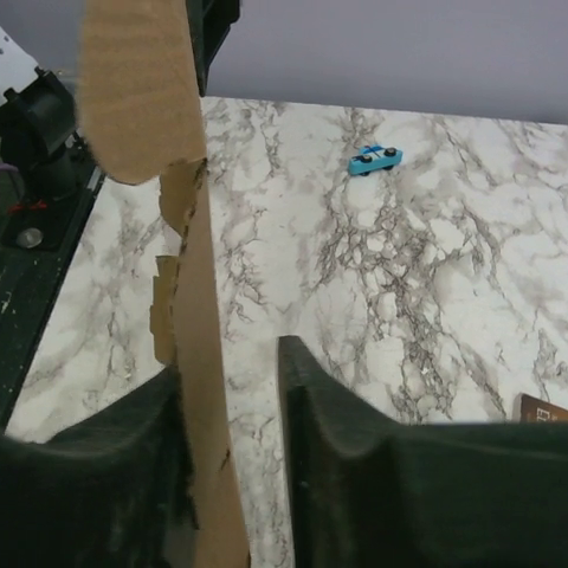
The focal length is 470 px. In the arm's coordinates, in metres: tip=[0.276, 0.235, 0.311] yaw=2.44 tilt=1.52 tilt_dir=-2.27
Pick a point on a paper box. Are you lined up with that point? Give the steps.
Paper box: pixel (139, 105)
Going straight down, the gripper lands at: (236, 521)
Offset right in the picture ≈ -0.023 m
Offset up in the picture ≈ 0.010 m
Picture right, in the arm's axes = (cos(yaw), sin(yaw)) = (cos(2.44), sin(2.44)) = (-0.764, 0.645)
Picture up, in the arm's axes = (-sin(yaw), cos(yaw)) = (-0.645, -0.764)
Move = offset right × picture right + offset up × picture up = -0.023 × (-0.764, 0.645) + 0.010 × (-0.645, -0.764) = (0.011, -0.022) m
Target = tip + move = (0.276, 0.235) + (0.011, -0.022) = (0.287, 0.213) m
Length of the move = √(0.011² + (-0.022)²) = 0.025 m
Lined up (within 0.02 m)? 0.025 ≥ 0.02, so no
